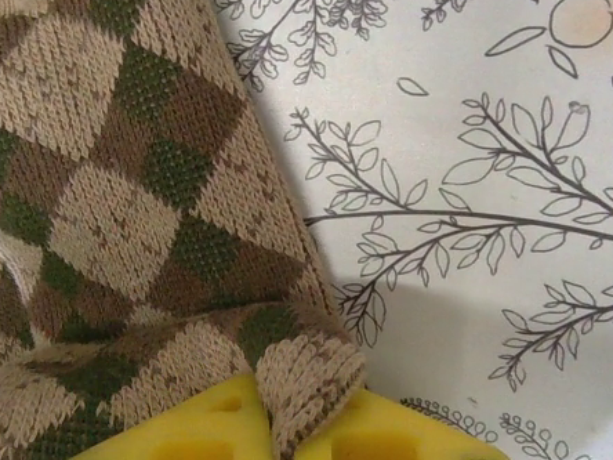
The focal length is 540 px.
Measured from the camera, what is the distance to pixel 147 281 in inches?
4.21

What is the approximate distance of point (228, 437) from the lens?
72 millimetres

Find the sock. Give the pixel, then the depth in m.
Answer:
(106,170), 0.102 m

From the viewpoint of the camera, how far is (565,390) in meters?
0.099

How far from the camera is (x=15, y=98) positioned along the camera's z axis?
101 mm

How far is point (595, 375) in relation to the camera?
0.097 metres

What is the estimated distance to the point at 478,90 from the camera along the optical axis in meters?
0.092

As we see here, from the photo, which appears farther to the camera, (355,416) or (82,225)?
(82,225)

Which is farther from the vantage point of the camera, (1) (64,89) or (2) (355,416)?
(1) (64,89)

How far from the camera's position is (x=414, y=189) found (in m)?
0.099

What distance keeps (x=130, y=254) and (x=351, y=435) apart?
2.24 inches

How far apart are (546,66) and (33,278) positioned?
108 mm

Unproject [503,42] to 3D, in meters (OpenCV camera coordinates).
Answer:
(0.033, -0.031, 0.089)

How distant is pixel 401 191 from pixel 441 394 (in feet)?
0.132

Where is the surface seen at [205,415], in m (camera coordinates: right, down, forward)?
(-0.014, 0.026, 0.077)

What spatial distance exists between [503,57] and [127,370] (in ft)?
0.269

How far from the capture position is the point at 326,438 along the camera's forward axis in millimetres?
72
